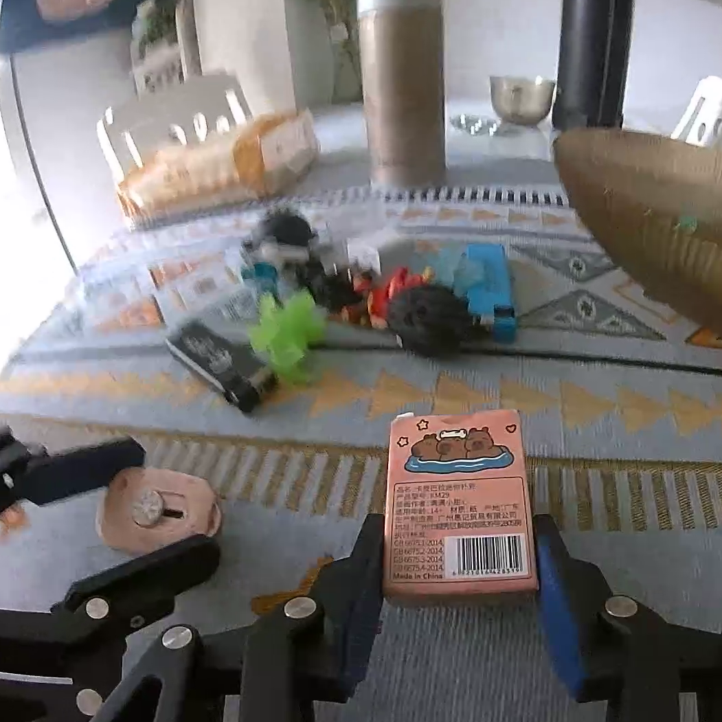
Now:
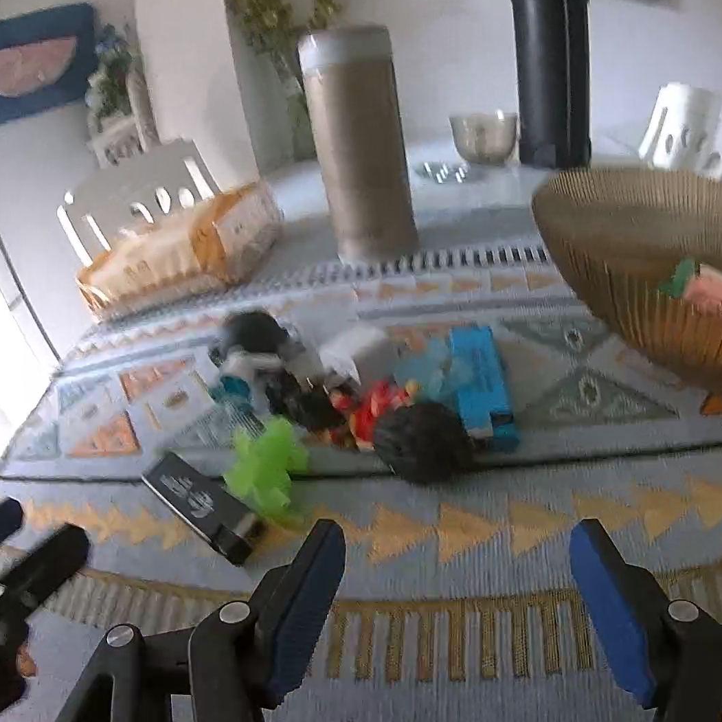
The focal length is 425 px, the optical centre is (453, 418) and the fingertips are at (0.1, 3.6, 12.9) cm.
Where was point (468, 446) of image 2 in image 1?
[470, 324]
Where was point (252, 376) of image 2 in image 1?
[281, 264]
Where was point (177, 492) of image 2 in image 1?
[197, 350]
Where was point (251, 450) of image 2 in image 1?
[272, 315]
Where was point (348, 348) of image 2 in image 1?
[374, 242]
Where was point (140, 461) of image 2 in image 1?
[164, 332]
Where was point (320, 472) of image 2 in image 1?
[334, 343]
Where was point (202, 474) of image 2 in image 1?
[223, 338]
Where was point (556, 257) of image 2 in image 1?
[572, 194]
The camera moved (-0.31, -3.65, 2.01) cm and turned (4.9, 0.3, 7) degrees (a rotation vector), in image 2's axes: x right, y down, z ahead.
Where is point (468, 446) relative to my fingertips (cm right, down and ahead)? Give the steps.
Match in image 1: (470, 324)
Lens distortion: small
With the camera's turn undone = (470, 324) rotated by (-4.9, -0.3, -7) degrees = (458, 360)
Shift in y = 360 − 446 = -86 px
Pixels from centre = 360 − 418 = -58 px
Depth = (focal length × move down − pixels from centre × move ahead) / shift = (425 × (-3.65) − (-58) × 2.01) / (-86) = (-1551.25 − (-116.58)) / (-86) = -1434.67 / (-86) = 16.7 cm
Right of the camera = (x − centre x) × depth / focal length = (468 − 453) × 16.7 / 425 = 0.6 cm
Down from the camera = (y − centre y) × depth / focal length = (446 − 418) × 16.7 / 425 = 1.1 cm
Offset = (right, down, depth) − fingertips = (0.6, 1.1, 16.7) − (0.1, 3.6, 12.9) = (0.5, -2.5, 3.8) cm
Between the fingers? no
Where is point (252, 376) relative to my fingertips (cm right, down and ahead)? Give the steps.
Match in image 1: (281, 264)
Lens distortion: too large to triangulate
Estimated depth ≈ 21.4 cm
Right of the camera ≈ -11.1 cm
Down from the camera ≈ -2.3 cm
Offset = (right, down, depth) − fingertips = (-11.1, -2.3, 21.4) − (0.1, 3.6, 12.9) = (-11.2, -5.9, 8.5) cm
Between the fingers? no
